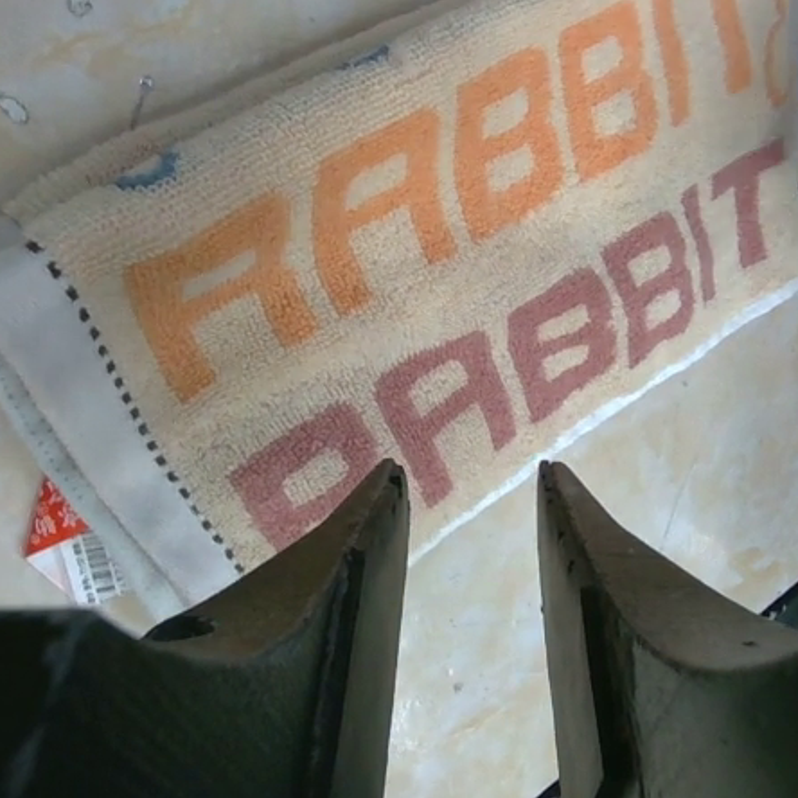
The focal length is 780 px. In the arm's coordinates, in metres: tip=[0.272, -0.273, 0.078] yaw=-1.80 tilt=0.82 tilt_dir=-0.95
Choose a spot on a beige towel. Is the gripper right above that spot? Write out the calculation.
Beige towel: pixel (398, 259)
Going straight down, the gripper lands at: (347, 410)
Offset right in the image ≈ 0.014 m
Offset up in the image ≈ 0.036 m
Image right, in the arm's axes = (cos(yaw), sin(yaw)) = (cos(-1.80), sin(-1.80)) = (-0.227, -0.974)
Image up, in the arm's axes = (-sin(yaw), cos(yaw)) = (0.974, -0.227)
Move = offset right · image right + offset up · image up = 0.014 · (-0.227, -0.974) + 0.036 · (0.974, -0.227) = (0.032, -0.022) m
New position = tip + move = (0.272, -0.273) + (0.032, -0.022) = (0.304, -0.295) m
Length of the move = √(0.032² + (-0.022)²) = 0.039 m
Lined up (within 0.02 m)? 0.039 ≥ 0.02, so no
